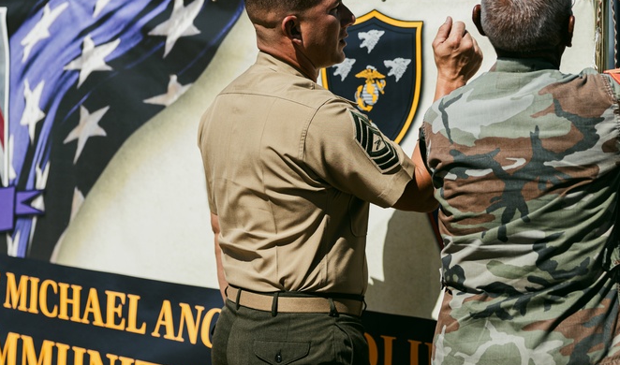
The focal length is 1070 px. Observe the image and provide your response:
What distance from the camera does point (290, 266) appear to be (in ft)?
7.39

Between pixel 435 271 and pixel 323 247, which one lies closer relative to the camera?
pixel 323 247

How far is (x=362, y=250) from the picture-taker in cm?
236

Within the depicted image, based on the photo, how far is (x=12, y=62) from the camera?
3.71 m

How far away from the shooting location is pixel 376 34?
2.86 m

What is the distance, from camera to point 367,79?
2857 mm

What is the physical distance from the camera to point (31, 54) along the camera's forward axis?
144 inches

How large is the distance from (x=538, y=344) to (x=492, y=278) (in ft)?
0.48

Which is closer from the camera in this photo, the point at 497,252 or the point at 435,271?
the point at 497,252

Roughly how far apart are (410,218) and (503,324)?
2.83 feet

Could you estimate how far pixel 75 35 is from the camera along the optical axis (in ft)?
11.7

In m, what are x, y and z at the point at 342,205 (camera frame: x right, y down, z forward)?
(0.07, 0.05, 2.27)

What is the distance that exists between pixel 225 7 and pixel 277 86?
103cm

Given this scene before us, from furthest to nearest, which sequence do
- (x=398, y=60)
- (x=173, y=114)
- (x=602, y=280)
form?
(x=173, y=114) > (x=398, y=60) > (x=602, y=280)

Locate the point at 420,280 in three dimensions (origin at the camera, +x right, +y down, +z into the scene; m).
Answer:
(0.29, 0.26, 2.80)

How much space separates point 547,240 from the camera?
1932 mm

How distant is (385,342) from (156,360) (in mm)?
832

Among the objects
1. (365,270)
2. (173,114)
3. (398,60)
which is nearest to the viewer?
(365,270)

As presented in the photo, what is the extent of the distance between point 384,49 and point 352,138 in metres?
0.75

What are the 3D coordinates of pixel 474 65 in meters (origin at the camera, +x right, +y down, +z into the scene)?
(0.35, -0.25, 2.30)

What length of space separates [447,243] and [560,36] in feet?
1.48

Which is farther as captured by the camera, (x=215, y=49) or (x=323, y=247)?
(x=215, y=49)

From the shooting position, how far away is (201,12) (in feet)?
10.7
